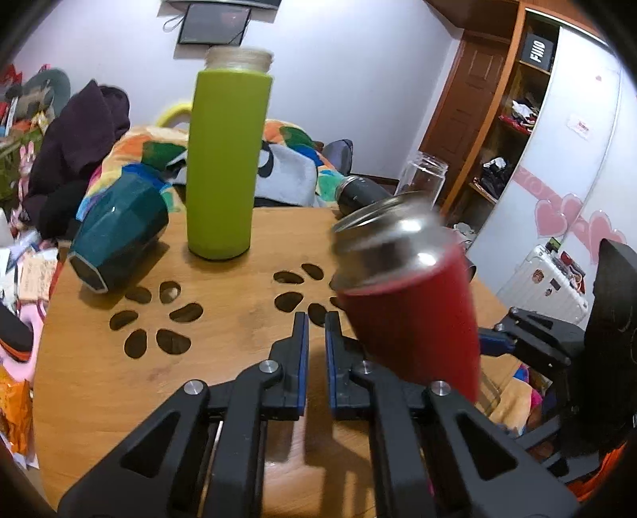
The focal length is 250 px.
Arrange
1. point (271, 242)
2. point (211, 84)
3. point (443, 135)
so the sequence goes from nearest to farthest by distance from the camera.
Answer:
point (211, 84) < point (271, 242) < point (443, 135)

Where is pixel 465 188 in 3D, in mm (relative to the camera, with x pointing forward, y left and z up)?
(1365, -969, 452)

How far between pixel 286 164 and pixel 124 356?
50.4cm

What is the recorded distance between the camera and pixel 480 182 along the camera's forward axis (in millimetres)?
1349

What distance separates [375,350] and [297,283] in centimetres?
12.8

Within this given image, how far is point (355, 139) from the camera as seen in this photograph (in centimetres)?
196.4

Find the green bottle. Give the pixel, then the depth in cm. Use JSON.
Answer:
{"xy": [226, 159], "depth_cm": 16.5}

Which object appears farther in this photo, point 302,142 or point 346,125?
point 346,125

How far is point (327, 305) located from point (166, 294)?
5.33 inches

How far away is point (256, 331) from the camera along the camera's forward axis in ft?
0.548

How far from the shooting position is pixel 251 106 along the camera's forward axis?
0.491 feet

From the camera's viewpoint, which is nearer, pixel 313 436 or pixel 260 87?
pixel 313 436

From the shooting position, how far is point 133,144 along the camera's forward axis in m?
0.507

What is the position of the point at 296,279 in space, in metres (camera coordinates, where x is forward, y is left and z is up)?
(0.222, 0.020, -0.020)

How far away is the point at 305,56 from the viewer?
1279mm

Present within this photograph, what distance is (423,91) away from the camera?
183.9 cm

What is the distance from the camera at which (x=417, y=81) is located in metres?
1.735

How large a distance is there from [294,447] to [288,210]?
279mm

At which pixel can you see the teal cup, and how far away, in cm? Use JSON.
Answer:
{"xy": [119, 235], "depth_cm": 13.8}
